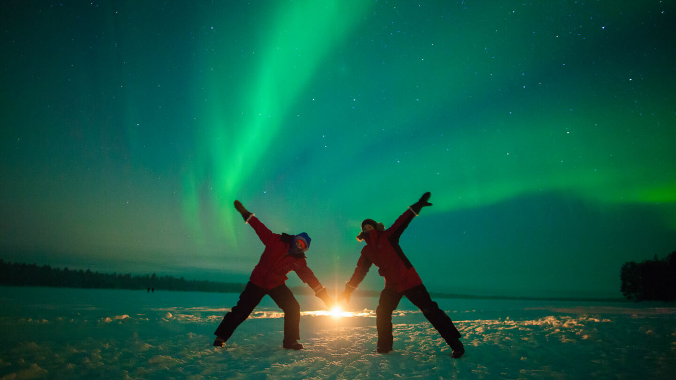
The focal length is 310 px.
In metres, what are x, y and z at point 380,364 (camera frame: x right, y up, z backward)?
(0.62, -2.52, -4.47)

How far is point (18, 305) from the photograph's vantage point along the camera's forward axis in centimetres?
1284

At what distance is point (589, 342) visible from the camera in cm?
596

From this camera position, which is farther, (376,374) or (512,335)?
(512,335)

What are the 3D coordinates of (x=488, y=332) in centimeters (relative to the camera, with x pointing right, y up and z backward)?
(374, -356, -768)

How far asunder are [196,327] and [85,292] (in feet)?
134

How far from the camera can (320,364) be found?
439cm

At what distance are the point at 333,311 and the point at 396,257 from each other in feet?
44.2

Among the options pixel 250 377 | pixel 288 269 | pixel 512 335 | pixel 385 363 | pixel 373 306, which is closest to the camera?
pixel 250 377

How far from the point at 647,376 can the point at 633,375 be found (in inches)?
4.8

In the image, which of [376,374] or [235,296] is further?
[235,296]

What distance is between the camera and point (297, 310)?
5.66 metres

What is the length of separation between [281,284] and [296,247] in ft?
2.55

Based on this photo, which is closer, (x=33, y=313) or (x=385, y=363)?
(x=385, y=363)

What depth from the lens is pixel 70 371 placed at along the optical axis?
11.9 ft

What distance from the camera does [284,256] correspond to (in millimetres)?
5715

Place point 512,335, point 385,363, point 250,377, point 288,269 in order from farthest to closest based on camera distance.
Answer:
point 512,335, point 288,269, point 385,363, point 250,377

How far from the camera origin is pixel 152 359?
14.0 ft

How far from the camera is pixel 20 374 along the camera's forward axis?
3.42 metres

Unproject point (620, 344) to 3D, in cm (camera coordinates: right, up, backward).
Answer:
(520, -284, -568)

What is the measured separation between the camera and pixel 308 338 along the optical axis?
7.00m

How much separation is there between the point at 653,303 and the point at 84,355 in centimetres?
4555

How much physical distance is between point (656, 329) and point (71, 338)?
41.0ft
